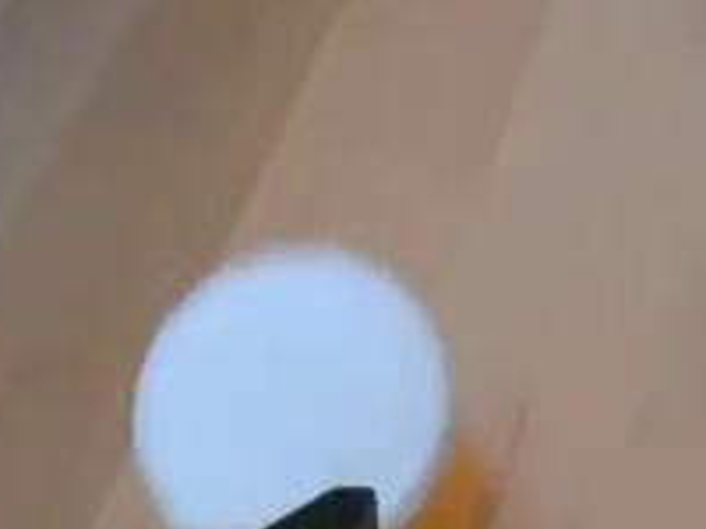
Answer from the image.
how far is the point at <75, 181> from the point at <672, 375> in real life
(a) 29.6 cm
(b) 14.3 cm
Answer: b
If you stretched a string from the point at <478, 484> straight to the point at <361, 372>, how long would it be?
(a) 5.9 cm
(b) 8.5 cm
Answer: a
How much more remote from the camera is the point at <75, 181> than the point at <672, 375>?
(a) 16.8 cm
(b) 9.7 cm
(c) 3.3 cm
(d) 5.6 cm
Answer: d
